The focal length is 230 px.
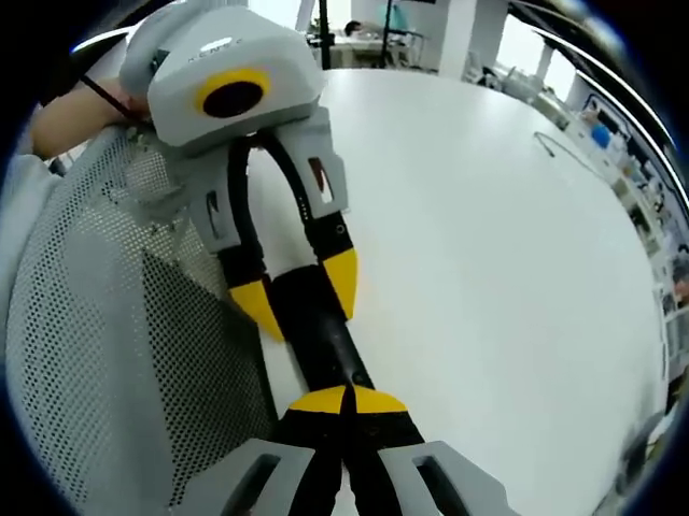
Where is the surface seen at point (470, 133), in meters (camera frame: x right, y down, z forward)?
(0.212, -0.244, 0.283)

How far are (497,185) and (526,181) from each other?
0.085 meters

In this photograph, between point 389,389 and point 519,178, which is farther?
point 519,178

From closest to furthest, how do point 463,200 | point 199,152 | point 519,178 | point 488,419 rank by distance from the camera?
point 199,152 < point 488,419 < point 463,200 < point 519,178

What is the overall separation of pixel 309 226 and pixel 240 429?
0.141m

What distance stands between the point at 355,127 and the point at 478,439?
373mm

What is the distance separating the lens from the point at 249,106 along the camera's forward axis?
58mm

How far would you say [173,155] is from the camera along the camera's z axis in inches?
2.92

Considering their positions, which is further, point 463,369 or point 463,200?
point 463,200

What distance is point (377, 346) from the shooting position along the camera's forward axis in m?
0.148

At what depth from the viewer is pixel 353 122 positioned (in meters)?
0.276

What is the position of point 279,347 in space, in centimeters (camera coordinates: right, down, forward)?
(-4.5, 4.7, 14.6)

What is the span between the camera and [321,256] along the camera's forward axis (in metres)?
0.124

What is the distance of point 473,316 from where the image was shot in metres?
0.156

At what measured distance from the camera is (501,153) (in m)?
0.265

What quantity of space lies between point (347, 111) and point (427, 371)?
0.373 meters

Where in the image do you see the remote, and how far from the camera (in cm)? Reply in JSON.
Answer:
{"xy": [318, 333], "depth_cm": 13.5}

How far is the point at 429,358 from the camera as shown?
14.3 cm
